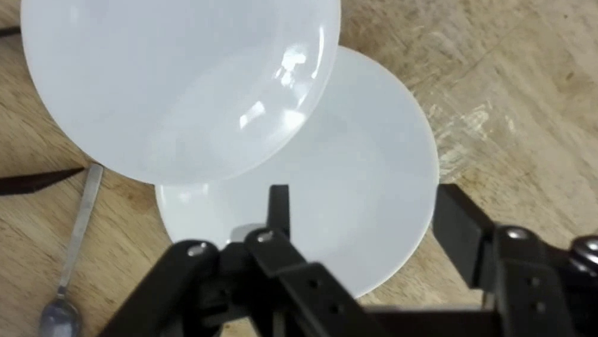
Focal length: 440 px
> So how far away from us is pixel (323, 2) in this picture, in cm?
21.1 cm.
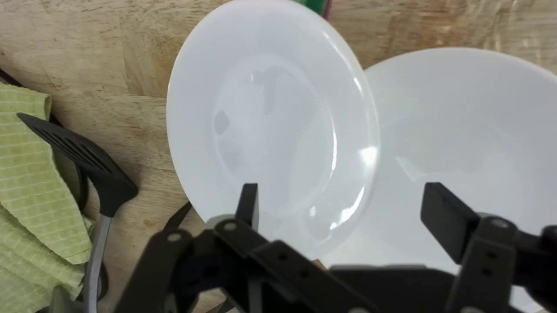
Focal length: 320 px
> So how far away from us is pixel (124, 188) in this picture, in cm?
29.4 cm.
